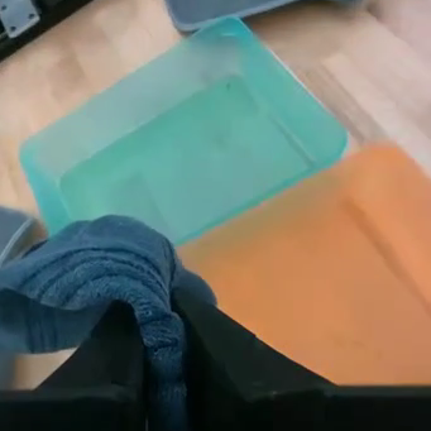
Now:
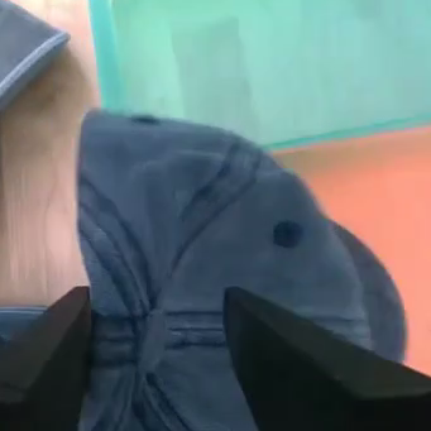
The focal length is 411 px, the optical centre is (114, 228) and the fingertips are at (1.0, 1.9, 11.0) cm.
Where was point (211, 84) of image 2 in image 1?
[133, 210]
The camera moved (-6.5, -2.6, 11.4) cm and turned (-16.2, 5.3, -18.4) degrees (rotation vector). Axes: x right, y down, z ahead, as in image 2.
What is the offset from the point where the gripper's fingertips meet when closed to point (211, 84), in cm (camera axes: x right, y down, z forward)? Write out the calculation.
In image 1: (133, 210)
Lens distortion: small
With the camera's turn undone = (133, 210) rotated by (16.2, -5.3, 18.4) degrees = (120, 92)
Disparity in x = 120 - 211 = -91 px
Pixels from centre = 120 - 114 = 6 px
Depth = (focal length × move right - pixels from centre × move ahead) / disparity = (411 × (-6.5) - 6 × 11.4) / (-91) = (-2671.5 - 68.4) / (-91) = -2739.9 / (-91) = 30.1 cm
Right of the camera = (x - centre x) × depth / focal length = (211 - 114) × 30.1 / 411 = 7.1 cm
Down from the camera = (y - centre y) × depth / focal length = (84 - 228) × 30.1 / 411 = -10.5 cm
Offset = (right, down, depth) - fingertips = (7.1, -10.5, 30.1) - (1.0, 1.9, 11.0) = (6.1, -12.4, 19.1) cm
Would the fingertips close on that exact spot? no
